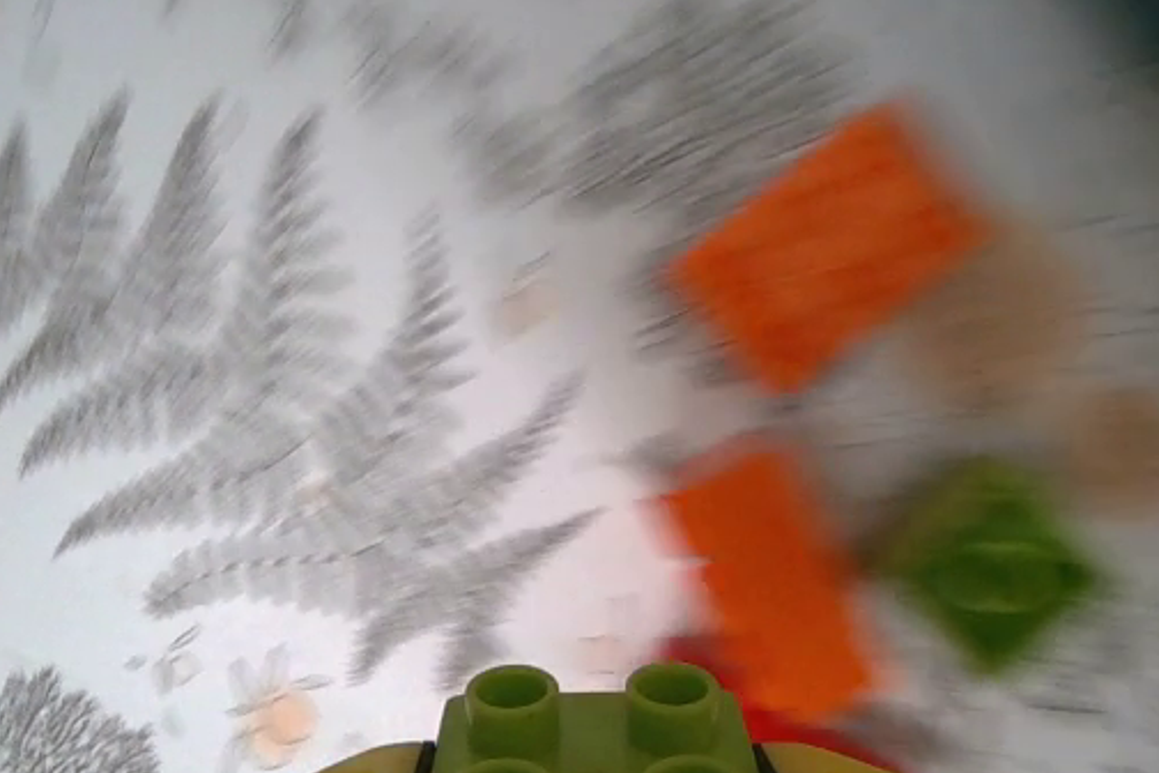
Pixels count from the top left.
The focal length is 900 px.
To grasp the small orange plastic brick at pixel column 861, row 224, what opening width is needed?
3.1 centimetres wide.
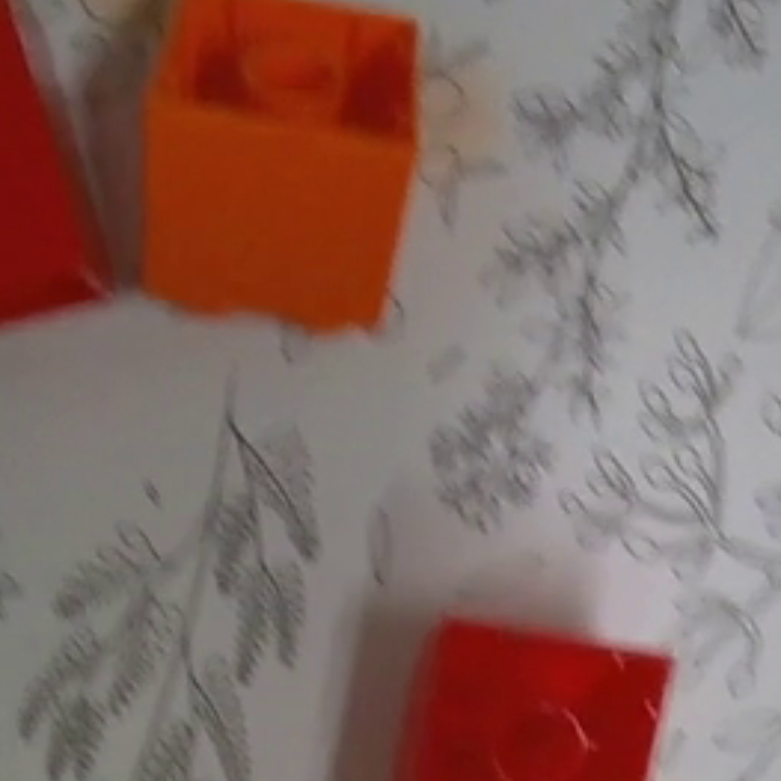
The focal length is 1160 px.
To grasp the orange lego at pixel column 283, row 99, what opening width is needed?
3.1 centimetres wide.
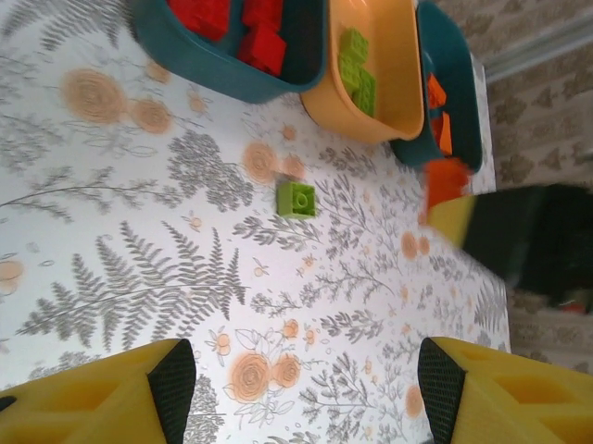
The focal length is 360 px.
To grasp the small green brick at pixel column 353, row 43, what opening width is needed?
3.7 centimetres wide.
